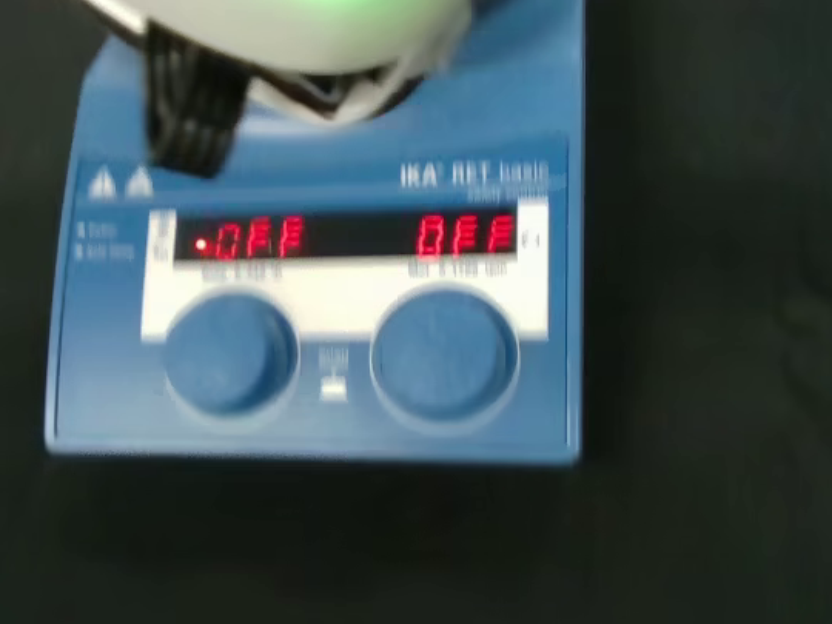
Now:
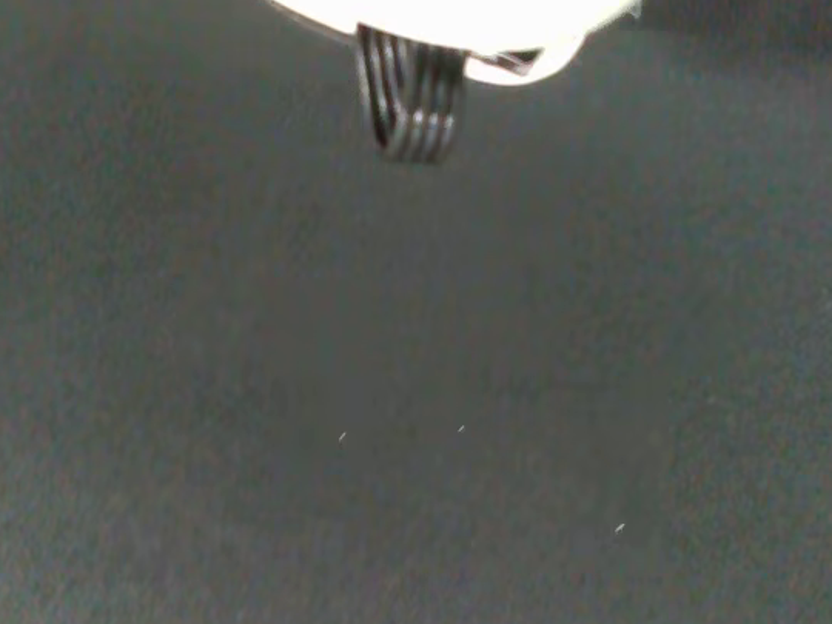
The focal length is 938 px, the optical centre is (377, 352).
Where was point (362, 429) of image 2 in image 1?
out of view
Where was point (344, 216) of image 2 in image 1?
out of view
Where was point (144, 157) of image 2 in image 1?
out of view
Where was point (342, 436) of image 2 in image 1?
out of view
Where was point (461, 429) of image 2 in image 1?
out of view
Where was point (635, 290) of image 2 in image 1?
out of view
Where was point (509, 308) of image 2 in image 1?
out of view
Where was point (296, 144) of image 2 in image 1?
out of view
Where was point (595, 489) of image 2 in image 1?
out of view
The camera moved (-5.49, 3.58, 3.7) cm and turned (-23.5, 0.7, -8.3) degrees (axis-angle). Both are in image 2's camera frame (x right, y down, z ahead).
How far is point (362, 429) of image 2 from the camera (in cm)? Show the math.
Match in image 1: out of view, so can't triangulate
Depth by eye ≈ 23.5 cm
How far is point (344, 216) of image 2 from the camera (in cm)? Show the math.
Match in image 1: out of view, so can't triangulate
Depth by eye ≈ 24.1 cm
